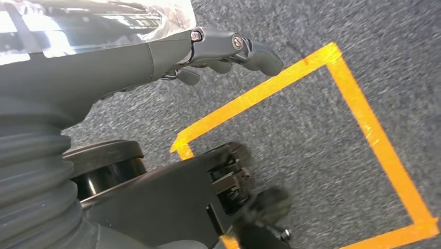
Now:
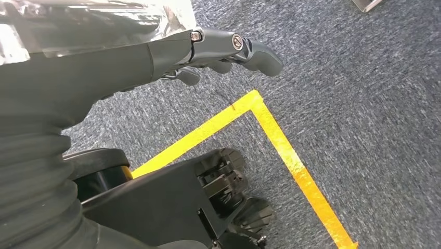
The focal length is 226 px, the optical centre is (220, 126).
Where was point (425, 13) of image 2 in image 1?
out of view
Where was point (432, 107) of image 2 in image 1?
out of view
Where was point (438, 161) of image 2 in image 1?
out of view
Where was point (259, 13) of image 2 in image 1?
out of view
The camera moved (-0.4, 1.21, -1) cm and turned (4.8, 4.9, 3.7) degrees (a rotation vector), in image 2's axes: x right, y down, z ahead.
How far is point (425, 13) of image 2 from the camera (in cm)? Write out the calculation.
In image 1: out of view, so can't triangulate
Depth by eye ≈ 48.1 cm
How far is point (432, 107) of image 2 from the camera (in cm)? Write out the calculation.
In image 1: out of view, so can't triangulate
Depth by eye ≈ 47.4 cm
